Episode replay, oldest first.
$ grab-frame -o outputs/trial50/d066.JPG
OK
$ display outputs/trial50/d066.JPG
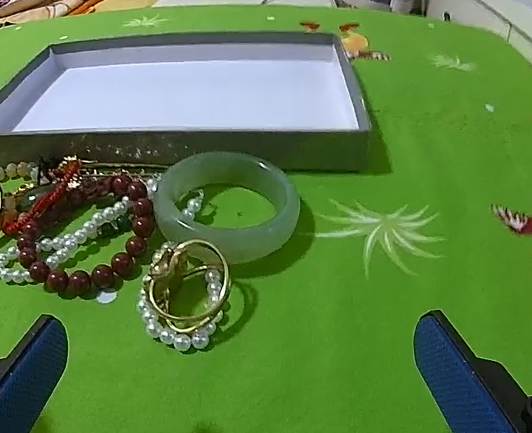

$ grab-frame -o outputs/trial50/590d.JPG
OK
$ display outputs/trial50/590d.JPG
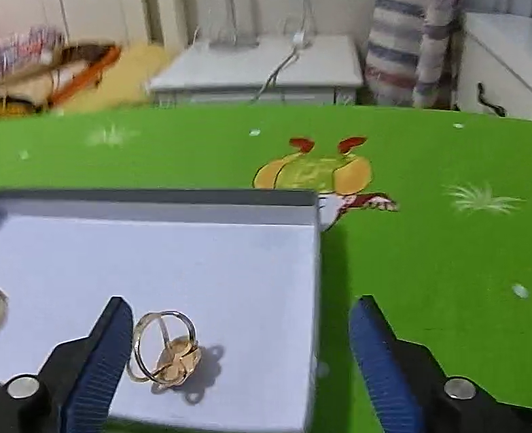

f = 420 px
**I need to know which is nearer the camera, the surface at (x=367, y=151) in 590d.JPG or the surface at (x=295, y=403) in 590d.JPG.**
the surface at (x=295, y=403) in 590d.JPG

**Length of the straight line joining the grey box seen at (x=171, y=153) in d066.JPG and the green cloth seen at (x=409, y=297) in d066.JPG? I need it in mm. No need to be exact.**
163 mm

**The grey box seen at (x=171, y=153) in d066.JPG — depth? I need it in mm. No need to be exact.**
255 mm

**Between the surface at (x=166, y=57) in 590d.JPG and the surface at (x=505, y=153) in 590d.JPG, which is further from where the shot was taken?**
the surface at (x=166, y=57) in 590d.JPG

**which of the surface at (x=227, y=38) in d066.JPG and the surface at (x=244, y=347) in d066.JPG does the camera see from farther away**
the surface at (x=227, y=38) in d066.JPG

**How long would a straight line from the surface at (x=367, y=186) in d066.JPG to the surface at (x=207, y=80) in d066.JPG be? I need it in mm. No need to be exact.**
178 mm

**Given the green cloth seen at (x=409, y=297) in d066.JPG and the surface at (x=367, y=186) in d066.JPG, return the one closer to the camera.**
the green cloth seen at (x=409, y=297) in d066.JPG

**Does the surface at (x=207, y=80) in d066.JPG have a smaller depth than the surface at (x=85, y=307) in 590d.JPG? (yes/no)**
no

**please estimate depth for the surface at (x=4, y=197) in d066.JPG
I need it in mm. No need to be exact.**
227 mm

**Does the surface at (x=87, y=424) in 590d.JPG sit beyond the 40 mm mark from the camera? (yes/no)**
yes

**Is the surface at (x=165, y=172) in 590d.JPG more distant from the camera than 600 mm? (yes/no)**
no

